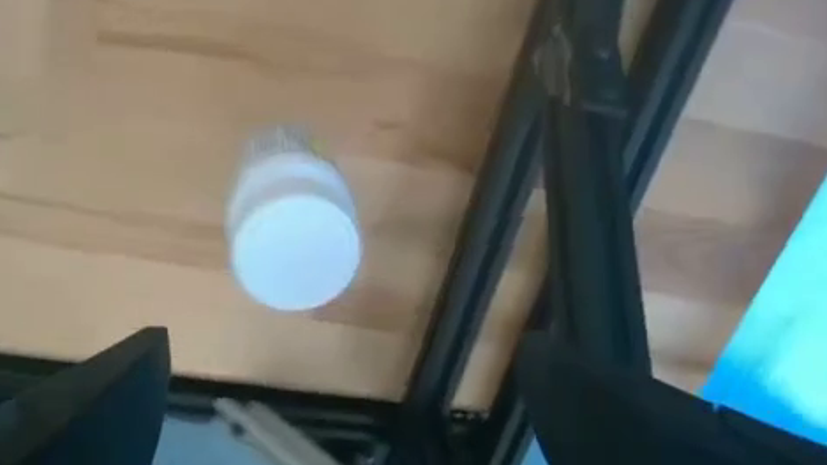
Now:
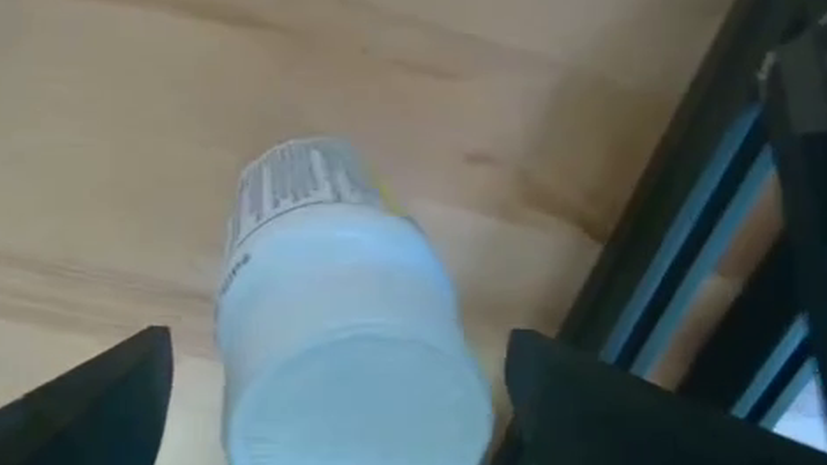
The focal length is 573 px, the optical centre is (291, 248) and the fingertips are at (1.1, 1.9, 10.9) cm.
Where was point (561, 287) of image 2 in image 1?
[454, 207]
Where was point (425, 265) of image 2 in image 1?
[336, 185]
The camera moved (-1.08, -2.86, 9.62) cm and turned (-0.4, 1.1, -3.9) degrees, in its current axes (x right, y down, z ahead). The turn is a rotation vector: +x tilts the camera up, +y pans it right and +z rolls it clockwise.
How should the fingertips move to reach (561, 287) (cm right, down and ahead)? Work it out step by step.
In image 1: (454, 207)
Lens distortion: small
Corrected for the turn = (454, 207) rotated by (0.4, -1.1, 3.9) degrees = (445, 214)
Disparity in x = 445 - 561 = -116 px
Pixels from centre = 445 - 291 = 154 px
Depth = (focal length * move right - pixels from centre * move ahead) / disparity = (573 * (-1.08) - 154 * 9.62) / (-116) = (-618.84 - 1481.48) / (-116) = -2100.32 / (-116) = 18.1 cm
Right of the camera = (x - centre x) * depth / focal length = (561 - 291) * 18.1 / 573 = 8.5 cm
Down from the camera = (y - centre y) * depth / focal length = (287 - 248) * 18.1 / 573 = 1.2 cm
Offset = (right, down, depth) - fingertips = (8.5, 1.2, 18.1) - (1.1, 1.9, 10.9) = (7.4, -0.7, 7.2) cm
Is that point where the fingertips would close? no
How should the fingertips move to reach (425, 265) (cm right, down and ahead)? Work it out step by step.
In image 1: (336, 185)
Lens distortion: small
Corrected for the turn = (336, 185) rotated by (0.4, -1.1, 3.9) degrees = (329, 184)
Disparity in x = 329 - 425 = -96 px
Pixels from centre = 329 - 291 = 38 px
Depth = (focal length * move right - pixels from centre * move ahead) / disparity = (573 * (-1.08) - 38 * 9.62) / (-96) = (-618.84 - 365.56) / (-96) = -984.4 / (-96) = 10.3 cm
Right of the camera = (x - centre x) * depth / focal length = (425 - 291) * 10.3 / 573 = 2.4 cm
Down from the camera = (y - centre y) * depth / focal length = (265 - 248) * 10.3 / 573 = 0.3 cm
Offset = (right, down, depth) - fingertips = (2.4, 0.3, 10.3) - (1.1, 1.9, 10.9) = (1.3, -1.6, -0.6) cm
Is that point where the fingertips would close? maybe
